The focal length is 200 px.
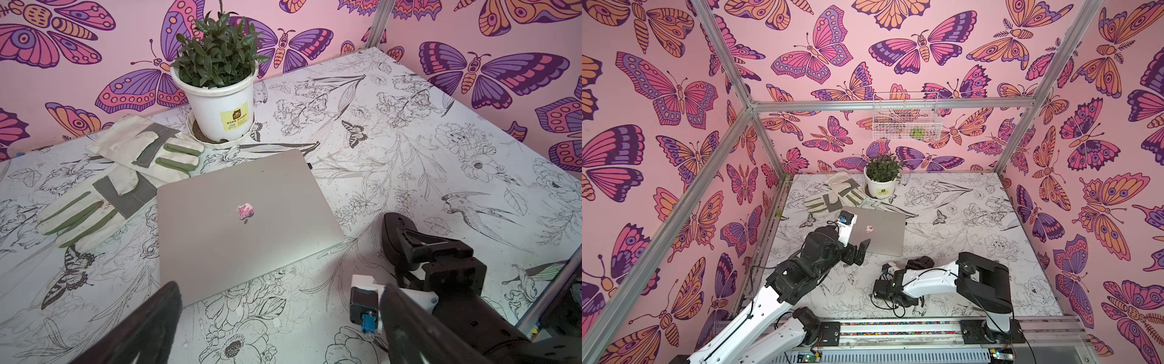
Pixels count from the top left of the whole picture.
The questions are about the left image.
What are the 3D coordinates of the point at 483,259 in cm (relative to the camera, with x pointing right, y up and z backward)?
(35.4, -13.3, -35.7)

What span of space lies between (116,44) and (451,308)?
0.681m

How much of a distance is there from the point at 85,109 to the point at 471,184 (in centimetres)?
87.9

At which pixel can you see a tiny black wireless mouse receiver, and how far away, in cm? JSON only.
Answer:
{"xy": [309, 165], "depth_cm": 44.4}

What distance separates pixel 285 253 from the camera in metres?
0.343

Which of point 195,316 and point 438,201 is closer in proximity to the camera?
point 195,316

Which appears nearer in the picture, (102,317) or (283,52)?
(102,317)

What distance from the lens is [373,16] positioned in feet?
2.352

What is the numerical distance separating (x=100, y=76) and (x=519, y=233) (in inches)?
35.47

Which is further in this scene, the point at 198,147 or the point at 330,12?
the point at 330,12

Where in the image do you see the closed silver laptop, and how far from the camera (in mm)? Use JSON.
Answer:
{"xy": [240, 246], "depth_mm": 347}

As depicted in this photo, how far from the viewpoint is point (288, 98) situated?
0.579 m

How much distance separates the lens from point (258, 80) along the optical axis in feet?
2.112

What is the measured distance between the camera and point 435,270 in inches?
8.70

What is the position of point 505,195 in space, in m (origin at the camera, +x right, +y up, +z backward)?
(0.474, -0.034, -0.431)

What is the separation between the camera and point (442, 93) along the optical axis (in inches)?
24.30

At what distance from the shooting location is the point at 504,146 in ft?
1.666

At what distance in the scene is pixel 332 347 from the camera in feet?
0.931

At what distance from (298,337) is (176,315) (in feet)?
0.863
